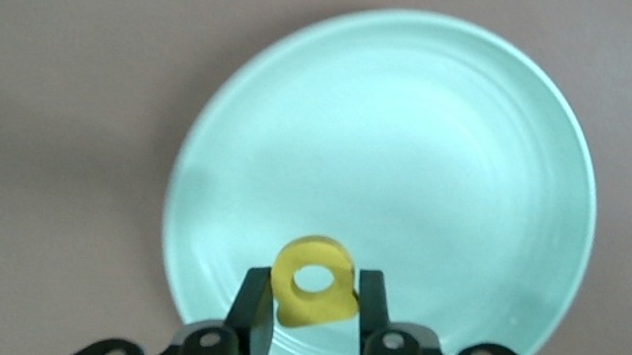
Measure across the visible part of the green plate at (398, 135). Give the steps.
Real size: about 19.2 cm
Opposite edges: (180, 150), (594, 204)
Apparent size = sqrt((594 - 180)^2 + (204 - 150)^2) = 418 px
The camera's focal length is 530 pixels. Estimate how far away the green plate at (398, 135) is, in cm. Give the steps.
Distance = focal length * real size / apparent size = 530 * 19.2 / 418 = 24.3 cm
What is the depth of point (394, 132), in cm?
25.0
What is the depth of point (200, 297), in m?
0.24
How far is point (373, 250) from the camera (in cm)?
26.0
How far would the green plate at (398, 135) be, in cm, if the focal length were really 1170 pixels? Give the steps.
Distance = focal length * real size / apparent size = 1170 * 19.2 / 418 = 53.7 cm
